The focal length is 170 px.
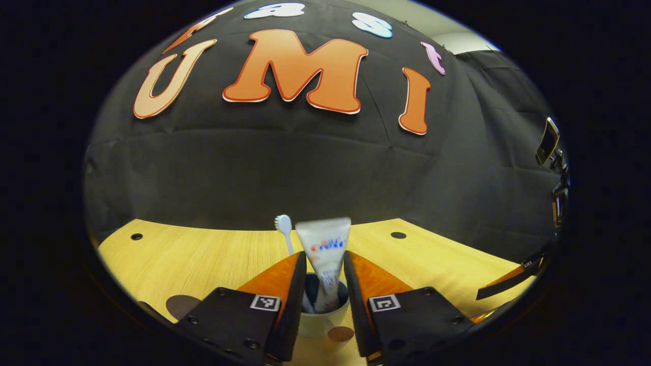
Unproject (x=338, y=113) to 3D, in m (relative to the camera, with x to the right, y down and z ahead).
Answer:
(0.036, -0.213, 0.384)

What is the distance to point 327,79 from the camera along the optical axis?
1.083 feet

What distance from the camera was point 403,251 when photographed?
38.7cm

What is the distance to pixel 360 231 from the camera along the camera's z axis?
0.51 metres

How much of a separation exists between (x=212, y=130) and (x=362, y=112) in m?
0.40

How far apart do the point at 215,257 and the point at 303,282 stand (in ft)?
1.05

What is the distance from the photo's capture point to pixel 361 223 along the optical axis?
556 mm

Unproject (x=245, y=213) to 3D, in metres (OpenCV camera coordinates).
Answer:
(-0.222, 0.088, 0.412)

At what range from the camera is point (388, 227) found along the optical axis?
55.5cm

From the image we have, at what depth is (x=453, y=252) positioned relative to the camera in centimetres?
35.0

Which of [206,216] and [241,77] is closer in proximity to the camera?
[241,77]

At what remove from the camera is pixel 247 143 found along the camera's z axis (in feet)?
1.13

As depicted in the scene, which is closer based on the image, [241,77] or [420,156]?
[241,77]

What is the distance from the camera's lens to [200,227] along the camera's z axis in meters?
0.38

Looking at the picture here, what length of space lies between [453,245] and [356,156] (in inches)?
19.08

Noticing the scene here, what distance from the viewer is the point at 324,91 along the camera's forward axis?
34.1 centimetres

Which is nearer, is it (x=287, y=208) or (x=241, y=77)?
(x=241, y=77)

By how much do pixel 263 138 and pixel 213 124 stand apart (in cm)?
13.7

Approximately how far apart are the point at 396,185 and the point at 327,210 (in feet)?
0.88

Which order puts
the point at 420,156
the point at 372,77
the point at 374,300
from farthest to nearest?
the point at 420,156 → the point at 372,77 → the point at 374,300

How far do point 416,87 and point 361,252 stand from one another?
0.66 metres

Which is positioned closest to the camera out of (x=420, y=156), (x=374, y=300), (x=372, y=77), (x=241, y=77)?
(x=374, y=300)

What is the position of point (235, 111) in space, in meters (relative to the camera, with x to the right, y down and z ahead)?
(-0.210, -0.198, 0.303)
